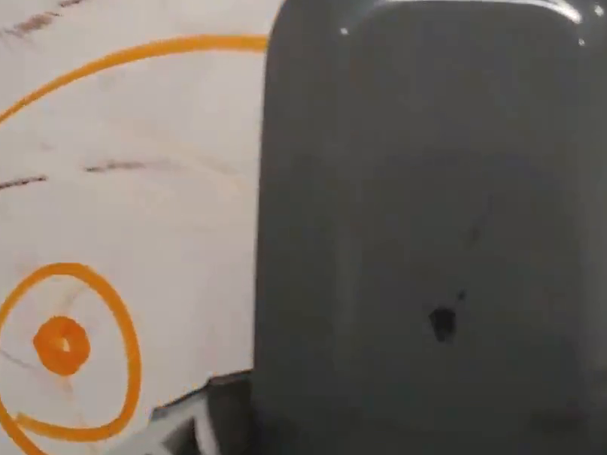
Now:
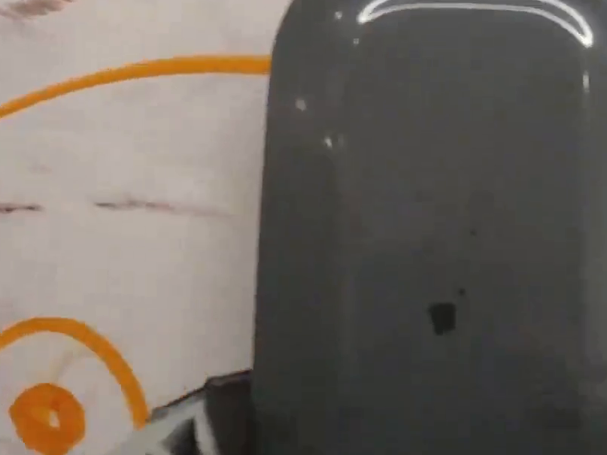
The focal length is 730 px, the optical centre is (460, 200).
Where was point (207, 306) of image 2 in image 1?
[174, 241]
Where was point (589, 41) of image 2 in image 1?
moved
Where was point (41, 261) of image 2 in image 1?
[50, 220]
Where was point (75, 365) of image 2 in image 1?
[79, 299]
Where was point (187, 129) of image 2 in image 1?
[149, 101]
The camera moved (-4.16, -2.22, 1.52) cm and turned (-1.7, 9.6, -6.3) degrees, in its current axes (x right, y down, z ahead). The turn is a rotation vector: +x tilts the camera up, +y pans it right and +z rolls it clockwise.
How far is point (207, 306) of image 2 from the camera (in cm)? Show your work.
Same point in image 1: (174, 241)
Lens distortion: small
With the camera's turn undone = (174, 241) rotated by (1.7, -9.6, 6.3) degrees = (20, 180)
Parallax in x = 20 − 207 = -187 px
Pixels from centre = 20 − 460 = -440 px
Depth = (focal length × move right − pixels from centre × move ahead) / parallax = (730 × (-4.16) − (-440) × 1.52) / (-187) = (-3036.8 − (-668.8)) / (-187) = -2368 / (-187) = 12.7 cm
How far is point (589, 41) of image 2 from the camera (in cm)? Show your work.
Same point in image 1: it moved, so can't triangulate
Depth ≈ 10.8 cm
